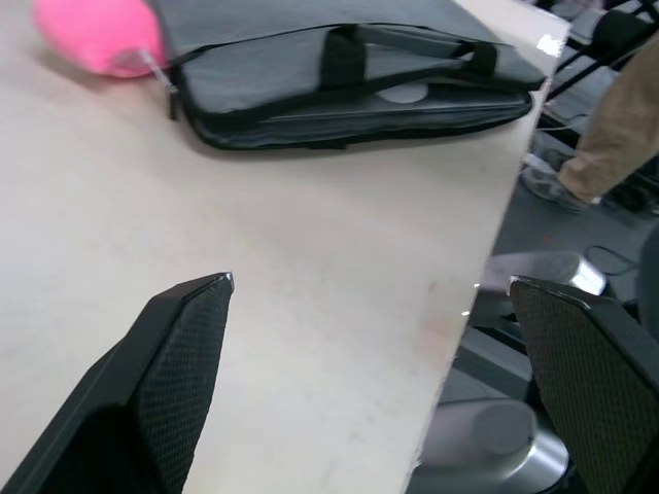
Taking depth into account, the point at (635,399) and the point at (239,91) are 31.7 centimeters apart.
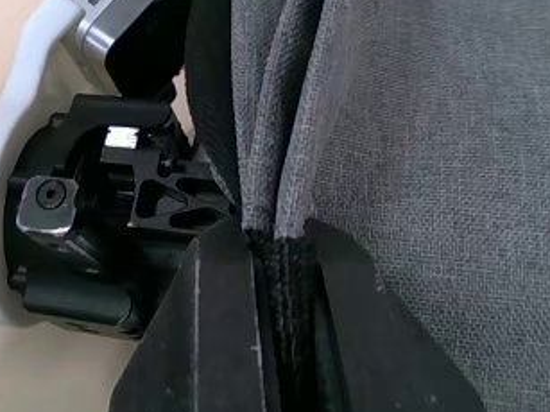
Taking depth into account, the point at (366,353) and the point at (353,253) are 1.8 centimeters apart.
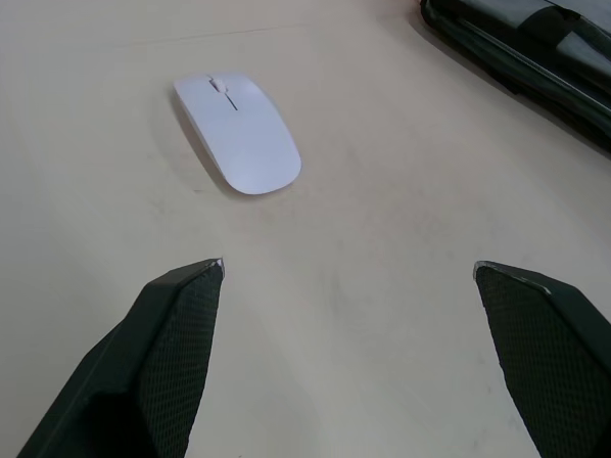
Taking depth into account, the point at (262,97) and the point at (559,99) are 28.5 centimeters apart.
